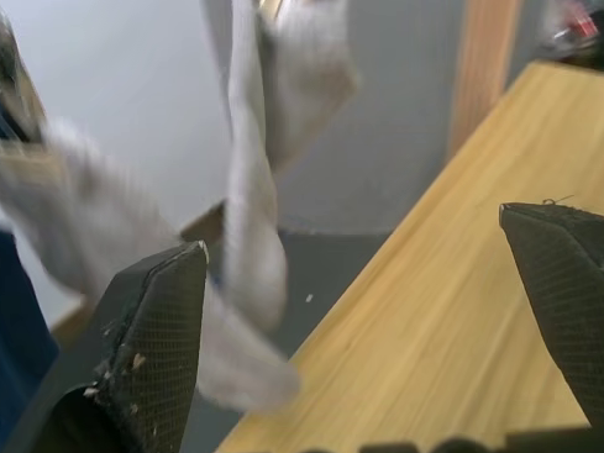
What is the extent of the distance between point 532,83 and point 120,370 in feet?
1.72

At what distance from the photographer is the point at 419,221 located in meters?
0.36

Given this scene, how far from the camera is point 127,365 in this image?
0.215ft

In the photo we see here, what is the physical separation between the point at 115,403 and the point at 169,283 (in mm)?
26

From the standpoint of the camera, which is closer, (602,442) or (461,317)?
(602,442)

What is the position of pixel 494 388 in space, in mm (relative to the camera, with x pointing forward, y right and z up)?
(278, 111, -93)

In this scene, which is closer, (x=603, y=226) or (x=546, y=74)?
(x=603, y=226)

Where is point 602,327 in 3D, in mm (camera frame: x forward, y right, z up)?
(69, 43, -15)

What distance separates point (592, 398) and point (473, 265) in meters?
0.27

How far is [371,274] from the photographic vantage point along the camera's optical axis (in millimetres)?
333

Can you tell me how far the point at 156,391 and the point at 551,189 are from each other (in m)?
0.37

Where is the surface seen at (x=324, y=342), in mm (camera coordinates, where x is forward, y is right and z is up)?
(300, 14, -71)

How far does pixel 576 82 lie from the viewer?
0.49m

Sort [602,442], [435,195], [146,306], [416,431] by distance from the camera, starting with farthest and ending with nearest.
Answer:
[435,195], [416,431], [146,306], [602,442]

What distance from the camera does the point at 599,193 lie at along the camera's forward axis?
1.190 ft

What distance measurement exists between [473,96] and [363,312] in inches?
10.96

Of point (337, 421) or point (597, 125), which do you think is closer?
point (337, 421)

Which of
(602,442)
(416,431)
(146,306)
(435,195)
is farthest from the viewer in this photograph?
(435,195)

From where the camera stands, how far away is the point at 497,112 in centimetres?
44.6

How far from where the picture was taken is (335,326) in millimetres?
307

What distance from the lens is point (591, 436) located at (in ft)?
0.18

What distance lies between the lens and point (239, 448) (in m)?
0.25

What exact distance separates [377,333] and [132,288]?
24.5 cm
